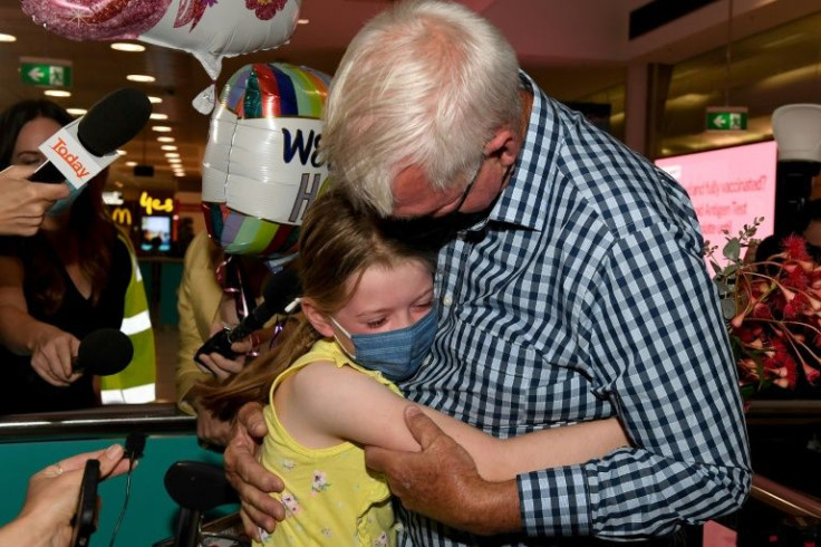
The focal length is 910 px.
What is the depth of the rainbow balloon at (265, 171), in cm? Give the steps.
Edges: (270, 62), (259, 256)
Physical span ~ 39.5 cm
Span in pixels = sqrt((270 - 259)**2 + (256 - 62)**2) = 194 px
Distance from the camera = focal length * physical span / span in pixels = 910 * 39.5 / 194 = 185.3 cm
